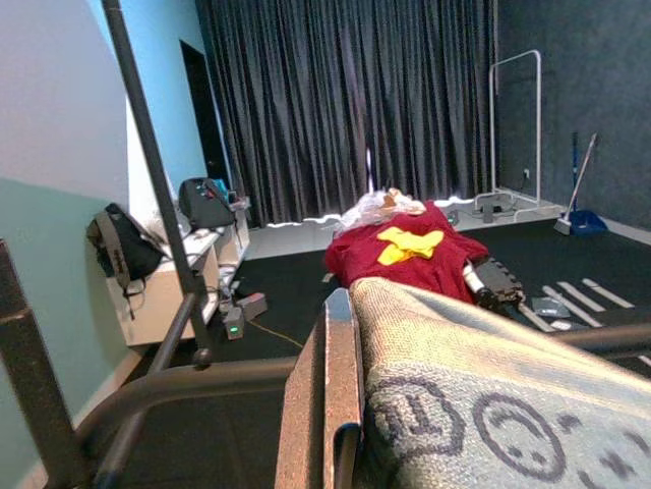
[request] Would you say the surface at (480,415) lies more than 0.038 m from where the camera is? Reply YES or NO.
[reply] YES.
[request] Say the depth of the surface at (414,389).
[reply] Around 0.077 m.
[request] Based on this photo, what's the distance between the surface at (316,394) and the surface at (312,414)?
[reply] Around 0.003 m.
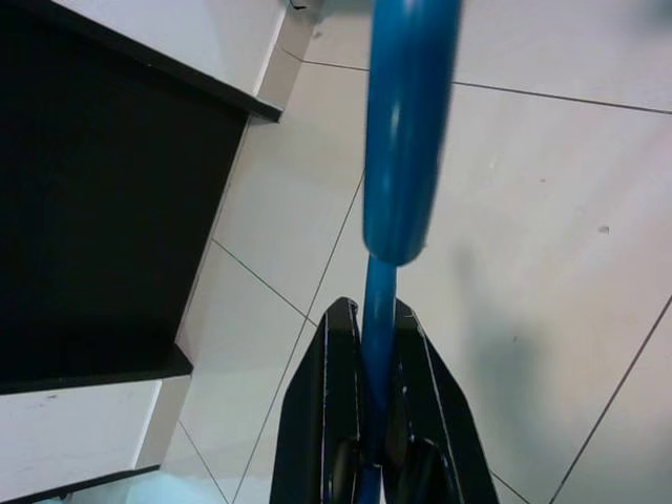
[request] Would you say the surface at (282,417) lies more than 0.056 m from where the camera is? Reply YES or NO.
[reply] YES.
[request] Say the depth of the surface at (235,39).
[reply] Around 0.969 m.
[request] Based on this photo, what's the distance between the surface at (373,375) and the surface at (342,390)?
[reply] Around 0.011 m.
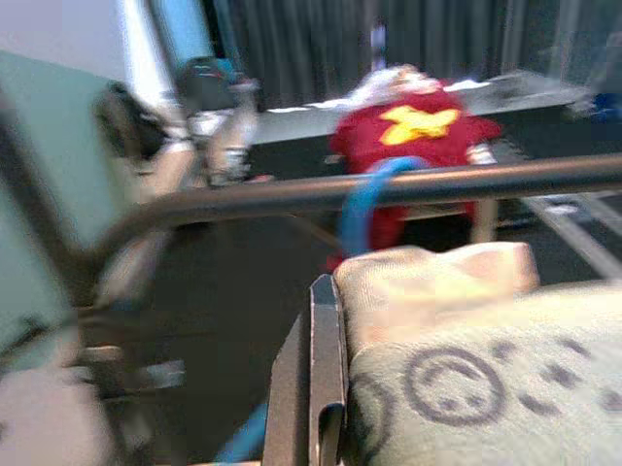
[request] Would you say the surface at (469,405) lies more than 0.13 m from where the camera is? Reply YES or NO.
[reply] NO.
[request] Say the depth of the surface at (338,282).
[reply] Around 0.110 m.
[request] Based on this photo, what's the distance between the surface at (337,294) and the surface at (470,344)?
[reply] Around 0.036 m.
